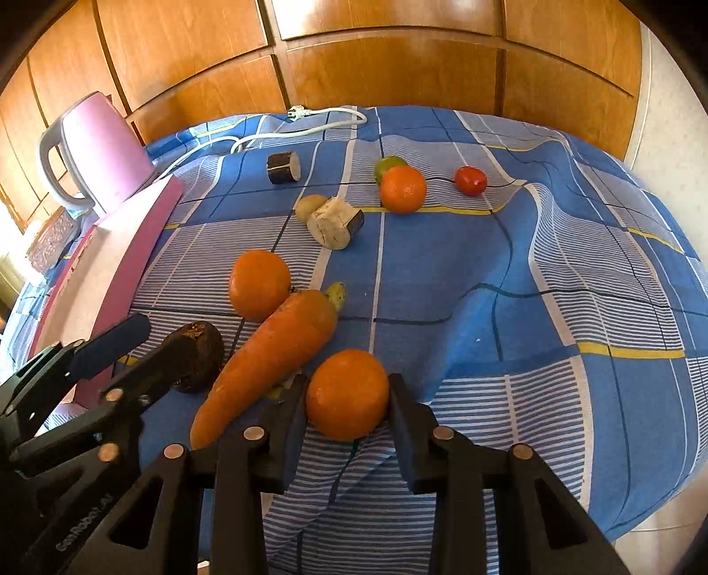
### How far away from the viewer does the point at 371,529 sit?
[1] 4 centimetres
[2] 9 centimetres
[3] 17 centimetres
[2]

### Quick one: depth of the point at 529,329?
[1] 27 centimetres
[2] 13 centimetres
[2]

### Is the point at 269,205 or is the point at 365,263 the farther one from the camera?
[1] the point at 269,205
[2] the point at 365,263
[1]

